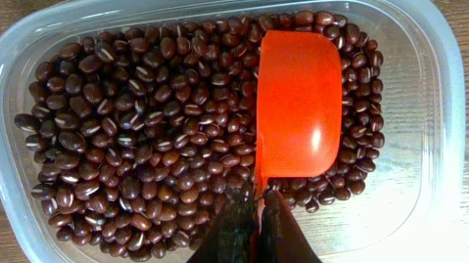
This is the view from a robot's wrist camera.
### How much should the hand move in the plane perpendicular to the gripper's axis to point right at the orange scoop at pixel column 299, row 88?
13 mm to the right, then 26 mm up

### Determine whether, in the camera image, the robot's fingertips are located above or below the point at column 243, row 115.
below

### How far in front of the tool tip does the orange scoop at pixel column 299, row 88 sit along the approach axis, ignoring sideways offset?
approx. 28 mm

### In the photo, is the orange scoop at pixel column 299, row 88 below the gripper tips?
no

